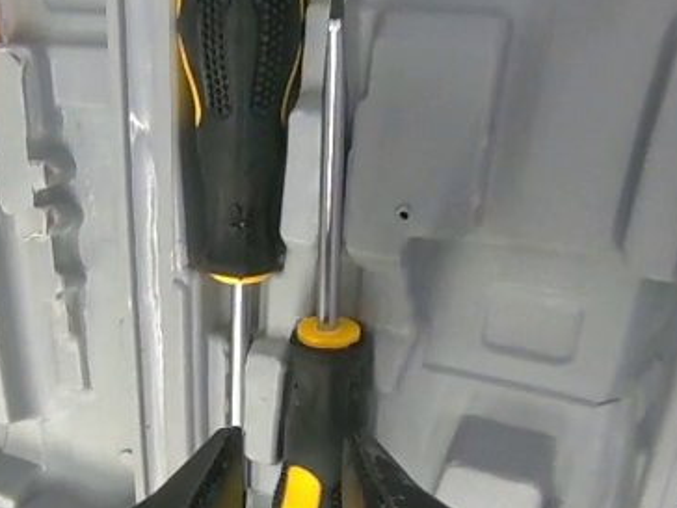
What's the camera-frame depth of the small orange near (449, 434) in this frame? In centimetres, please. The camera can't see the small orange from here.
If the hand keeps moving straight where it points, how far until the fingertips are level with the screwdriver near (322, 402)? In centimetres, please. Around 1.9 centimetres to go.
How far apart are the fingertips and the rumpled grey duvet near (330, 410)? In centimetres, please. I can't tell, because I don't see any rumpled grey duvet.
